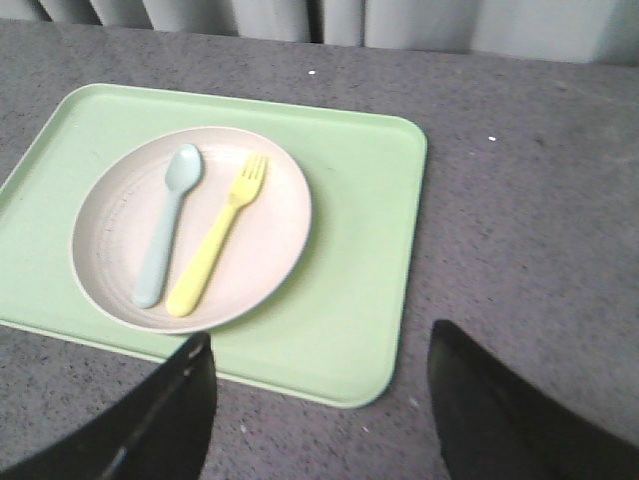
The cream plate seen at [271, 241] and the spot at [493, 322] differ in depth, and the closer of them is the spot at [493, 322].
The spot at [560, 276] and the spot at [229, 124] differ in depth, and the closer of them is the spot at [560, 276].
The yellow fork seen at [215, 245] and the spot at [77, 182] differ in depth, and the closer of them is the yellow fork seen at [215, 245].
